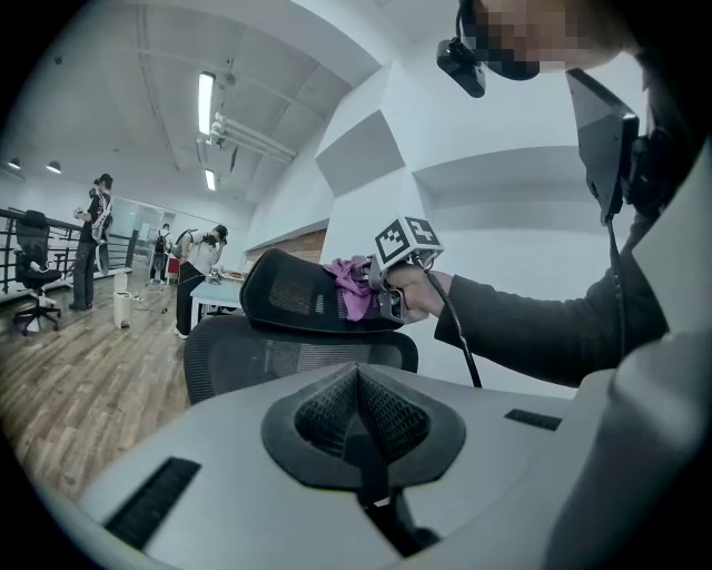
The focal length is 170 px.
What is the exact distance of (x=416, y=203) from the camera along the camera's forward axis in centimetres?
52.1

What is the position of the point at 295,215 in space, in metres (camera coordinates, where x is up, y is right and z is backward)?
(0.585, -0.539, -1.391)

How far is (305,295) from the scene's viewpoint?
33.2 cm

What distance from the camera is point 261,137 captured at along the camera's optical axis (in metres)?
1.75

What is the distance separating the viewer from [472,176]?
409mm

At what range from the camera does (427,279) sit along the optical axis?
0.24 m

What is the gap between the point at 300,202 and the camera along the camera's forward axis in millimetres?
1362

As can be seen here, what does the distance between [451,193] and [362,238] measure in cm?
37.7

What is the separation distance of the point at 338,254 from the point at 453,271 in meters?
0.44

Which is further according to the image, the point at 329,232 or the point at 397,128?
the point at 329,232

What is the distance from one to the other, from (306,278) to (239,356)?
203 mm

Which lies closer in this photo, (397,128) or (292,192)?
(397,128)

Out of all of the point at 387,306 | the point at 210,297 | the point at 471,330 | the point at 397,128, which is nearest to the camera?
the point at 471,330

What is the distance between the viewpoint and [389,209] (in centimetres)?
50.7

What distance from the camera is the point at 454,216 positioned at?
520 mm

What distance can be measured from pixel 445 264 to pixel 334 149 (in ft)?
2.07

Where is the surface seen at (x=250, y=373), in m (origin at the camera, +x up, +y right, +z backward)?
(-0.179, -0.201, -0.265)
